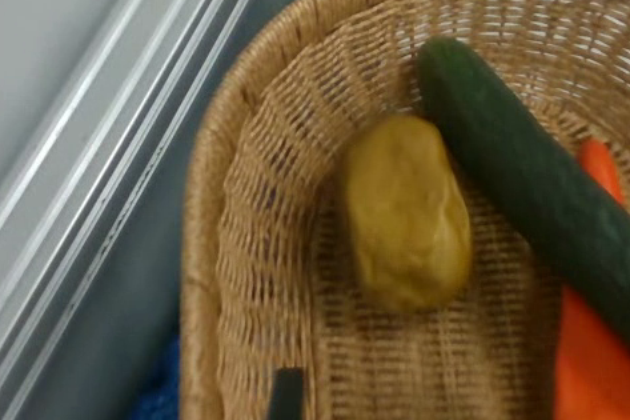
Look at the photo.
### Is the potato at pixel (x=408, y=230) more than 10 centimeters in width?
No

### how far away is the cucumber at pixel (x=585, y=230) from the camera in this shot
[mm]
Maybe 338 millimeters.

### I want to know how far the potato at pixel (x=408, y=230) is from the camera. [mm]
337 millimeters or so.

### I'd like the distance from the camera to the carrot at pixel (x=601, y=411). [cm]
That's 32.0 centimeters.

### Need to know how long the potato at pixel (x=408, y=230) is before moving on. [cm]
around 8.8 centimeters

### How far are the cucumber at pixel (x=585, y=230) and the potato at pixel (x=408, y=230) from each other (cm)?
I get 7.4 centimeters.

